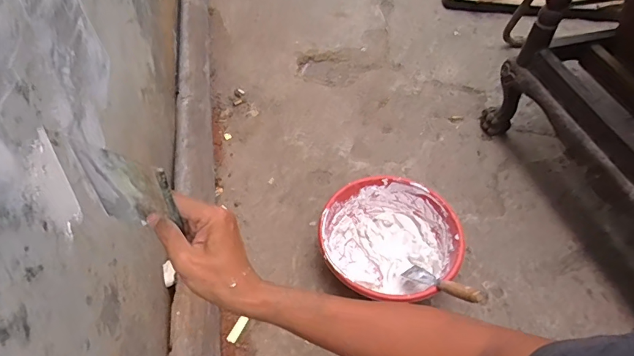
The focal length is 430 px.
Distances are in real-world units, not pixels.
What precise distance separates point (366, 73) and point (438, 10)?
39.5cm

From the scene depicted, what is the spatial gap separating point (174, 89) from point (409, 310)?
2.891ft

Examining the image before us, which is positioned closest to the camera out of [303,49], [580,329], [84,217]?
[84,217]

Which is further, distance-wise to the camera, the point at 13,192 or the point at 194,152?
the point at 194,152

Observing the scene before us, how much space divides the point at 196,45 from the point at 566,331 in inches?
42.79

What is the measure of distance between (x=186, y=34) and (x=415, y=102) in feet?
2.177

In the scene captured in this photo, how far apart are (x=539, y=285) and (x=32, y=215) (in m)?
0.828

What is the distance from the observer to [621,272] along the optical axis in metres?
0.846

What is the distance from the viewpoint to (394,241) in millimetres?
871

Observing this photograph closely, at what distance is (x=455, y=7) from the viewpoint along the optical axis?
143.4 centimetres

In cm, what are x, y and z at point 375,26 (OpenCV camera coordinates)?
(18.7, -48.8, 138.7)

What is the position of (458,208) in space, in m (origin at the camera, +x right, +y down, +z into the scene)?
(0.310, 0.067, 0.947)

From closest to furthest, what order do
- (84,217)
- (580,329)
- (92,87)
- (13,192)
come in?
(13,192)
(84,217)
(92,87)
(580,329)

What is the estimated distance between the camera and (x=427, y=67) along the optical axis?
1.239 m

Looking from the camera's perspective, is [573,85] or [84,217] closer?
[84,217]

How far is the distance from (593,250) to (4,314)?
964mm

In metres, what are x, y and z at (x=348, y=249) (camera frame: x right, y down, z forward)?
(0.064, 0.144, 0.867)

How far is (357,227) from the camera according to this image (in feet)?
2.922

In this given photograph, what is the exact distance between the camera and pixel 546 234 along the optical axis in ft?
3.018

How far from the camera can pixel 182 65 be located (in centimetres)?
112.1

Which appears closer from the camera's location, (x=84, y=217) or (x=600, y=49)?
(x=84, y=217)

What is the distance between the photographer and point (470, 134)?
1079 millimetres

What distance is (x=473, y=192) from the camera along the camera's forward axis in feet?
3.202
